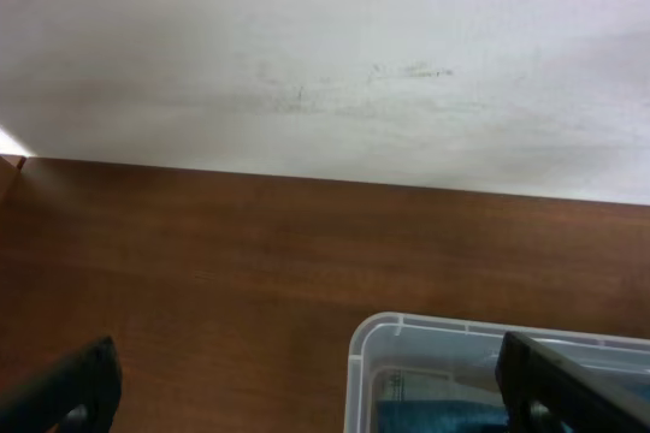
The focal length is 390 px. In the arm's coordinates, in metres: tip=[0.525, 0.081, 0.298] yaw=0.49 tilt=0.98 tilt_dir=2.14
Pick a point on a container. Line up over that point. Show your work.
Container: pixel (421, 359)
Going straight down, the gripper lands at: (343, 416)
Error right in the image ≈ 0.065 m
Error up in the image ≈ 0.039 m
Image right, in the arm's axes = (cos(yaw), sin(yaw)) = (cos(0.49), sin(0.49)) = (0.882, 0.471)
Image up, in the arm's axes = (-sin(yaw), cos(yaw)) = (-0.471, 0.882)
Move = error right · image right + error up · image up = 0.065 · (0.882, 0.471) + 0.039 · (-0.471, 0.882) = (0.039, 0.065) m
Target = tip + move = (0.525, 0.081) + (0.039, 0.065) = (0.564, 0.146) m
Length of the move = √(0.039² + 0.065²) = 0.076 m
Lined up before moving (within 0.02 m)? 0.076 ≥ 0.02, so no
